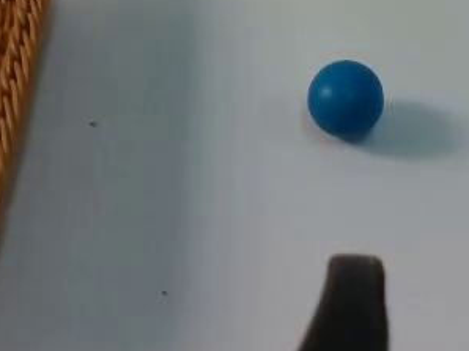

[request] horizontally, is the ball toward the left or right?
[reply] right
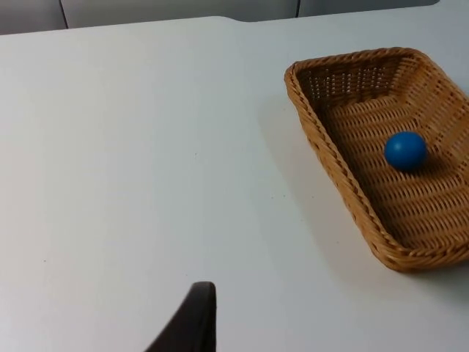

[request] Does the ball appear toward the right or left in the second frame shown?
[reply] right
